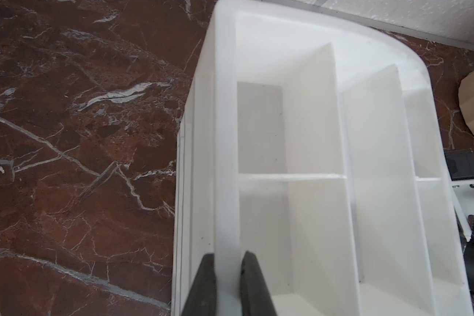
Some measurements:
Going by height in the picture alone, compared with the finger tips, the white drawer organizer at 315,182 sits higher.
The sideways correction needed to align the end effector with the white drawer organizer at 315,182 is 1.8 in to the right.
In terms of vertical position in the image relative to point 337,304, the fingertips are further up.
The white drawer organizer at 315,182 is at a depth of 5.3 in.
